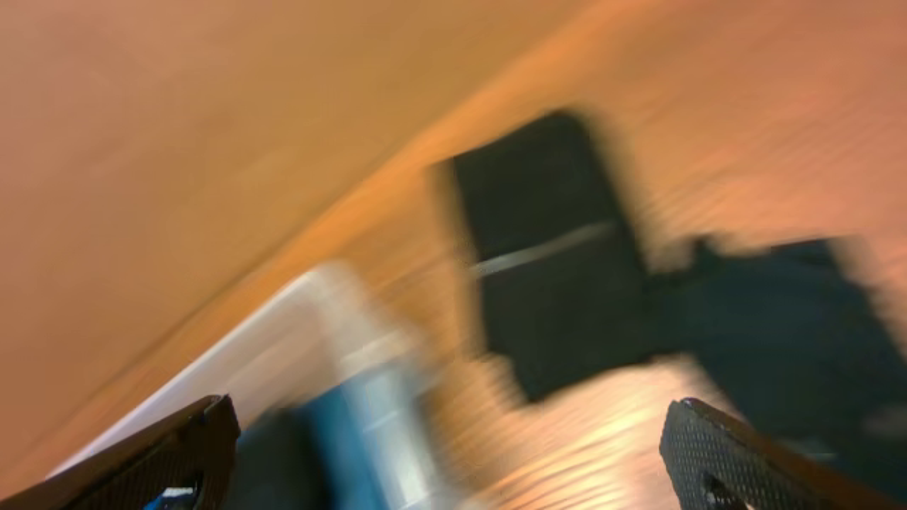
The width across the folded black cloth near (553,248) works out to 129 millimetres.
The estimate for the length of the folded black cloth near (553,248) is 219 millimetres.
